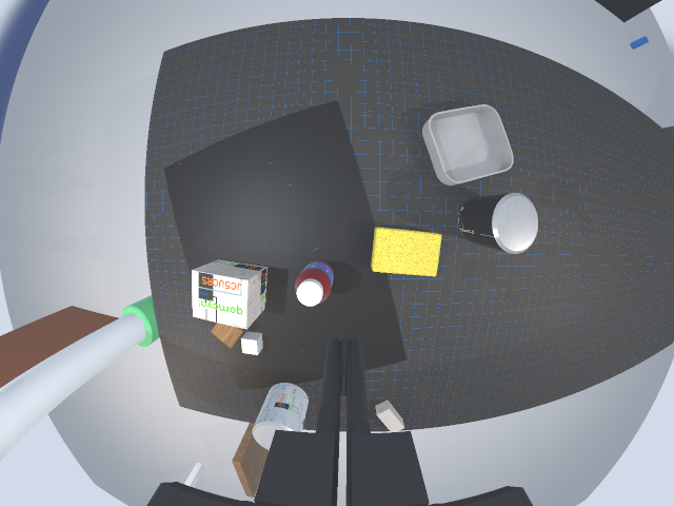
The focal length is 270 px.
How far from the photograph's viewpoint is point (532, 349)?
401mm

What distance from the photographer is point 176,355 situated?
0.434m

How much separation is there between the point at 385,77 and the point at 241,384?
58.1cm

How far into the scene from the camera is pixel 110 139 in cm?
111.8

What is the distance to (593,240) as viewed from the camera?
1.188 feet

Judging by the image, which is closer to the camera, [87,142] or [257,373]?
[257,373]

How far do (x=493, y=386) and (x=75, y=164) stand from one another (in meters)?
2.451

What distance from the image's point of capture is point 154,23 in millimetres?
986

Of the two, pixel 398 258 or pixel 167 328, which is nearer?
pixel 398 258

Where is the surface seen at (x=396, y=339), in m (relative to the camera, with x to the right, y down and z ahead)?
(0.095, 0.139, 0.403)

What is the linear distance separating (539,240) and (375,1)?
4.735 feet

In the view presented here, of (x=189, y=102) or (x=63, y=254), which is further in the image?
(x=63, y=254)

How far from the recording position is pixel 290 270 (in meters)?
0.394

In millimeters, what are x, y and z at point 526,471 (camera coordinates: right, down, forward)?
(1722, 1990, 1379)

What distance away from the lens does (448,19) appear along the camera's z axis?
94.5 cm

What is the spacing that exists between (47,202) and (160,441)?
7.133ft

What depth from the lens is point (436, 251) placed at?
0.346m
